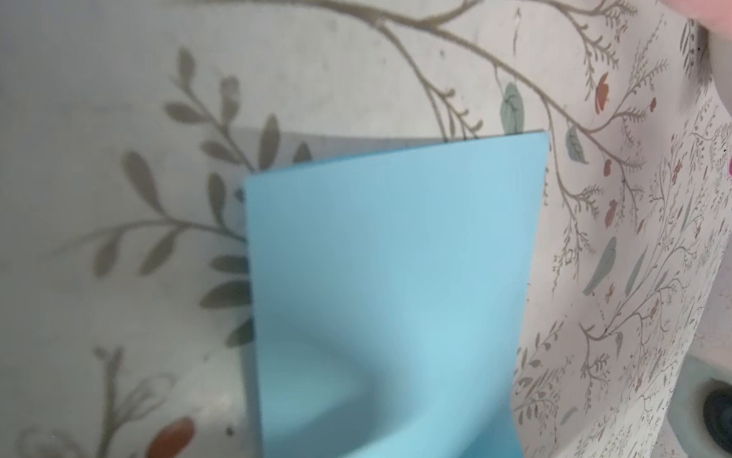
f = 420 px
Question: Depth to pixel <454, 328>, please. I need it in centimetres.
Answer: About 10.9 cm

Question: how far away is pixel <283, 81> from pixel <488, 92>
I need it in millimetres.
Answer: About 54 mm

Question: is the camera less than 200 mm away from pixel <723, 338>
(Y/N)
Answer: N

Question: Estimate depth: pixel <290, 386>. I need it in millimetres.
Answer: About 77 mm

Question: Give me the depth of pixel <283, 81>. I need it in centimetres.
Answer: About 6.6 cm

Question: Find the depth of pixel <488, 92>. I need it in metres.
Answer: About 0.100 m

